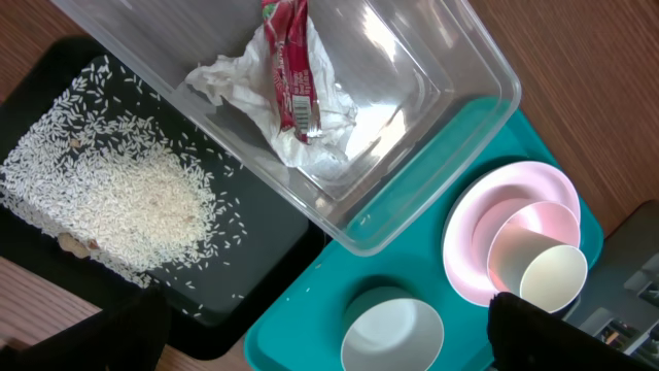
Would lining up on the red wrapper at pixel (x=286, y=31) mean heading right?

no

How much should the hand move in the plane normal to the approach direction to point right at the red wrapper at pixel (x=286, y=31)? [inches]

left: 1.4, up: 2.6

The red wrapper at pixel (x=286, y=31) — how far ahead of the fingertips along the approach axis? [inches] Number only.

8.8

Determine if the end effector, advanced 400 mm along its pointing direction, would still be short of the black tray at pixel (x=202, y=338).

no

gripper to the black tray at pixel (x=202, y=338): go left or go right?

left

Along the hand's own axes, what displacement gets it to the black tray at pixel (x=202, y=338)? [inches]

left: 5.4, down: 9.0, forward: 6.9

